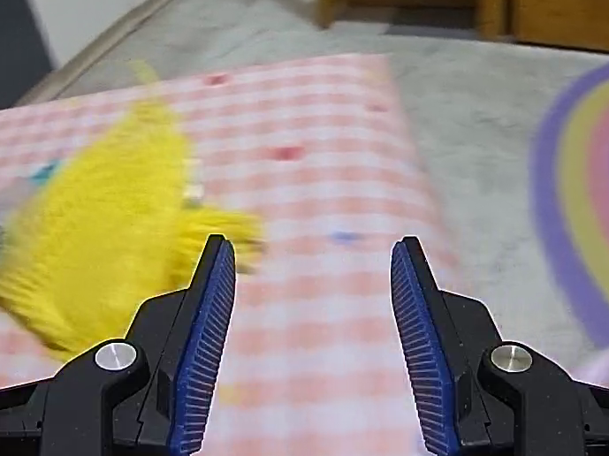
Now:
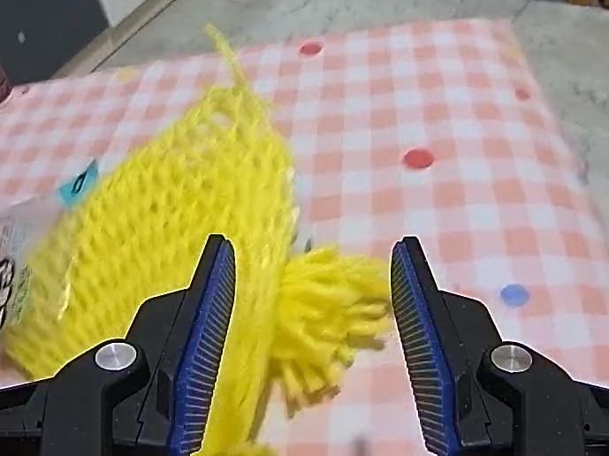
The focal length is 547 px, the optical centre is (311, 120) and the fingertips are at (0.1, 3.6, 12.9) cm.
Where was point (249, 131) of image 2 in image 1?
[167, 137]
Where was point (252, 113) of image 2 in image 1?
[168, 122]
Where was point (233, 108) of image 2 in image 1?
[154, 118]
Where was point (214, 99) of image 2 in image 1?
[139, 111]
